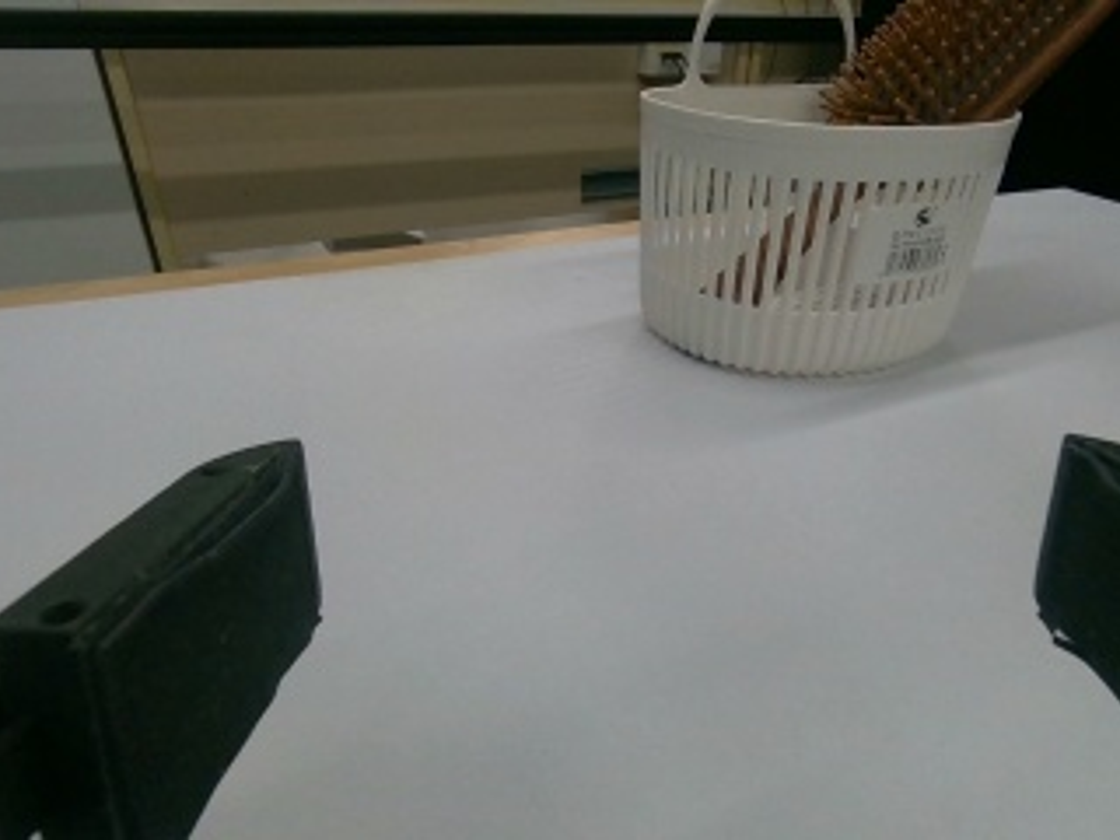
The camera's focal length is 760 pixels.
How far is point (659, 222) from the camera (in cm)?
31.9
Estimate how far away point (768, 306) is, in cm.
30.1
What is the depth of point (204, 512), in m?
0.072
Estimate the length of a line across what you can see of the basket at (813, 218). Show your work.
Actual size ≈ 14.6 cm
Edge pixels: (642, 154), (965, 278)
Apparent size = √((965 - 642)² + (278 - 154)²) = 346 px
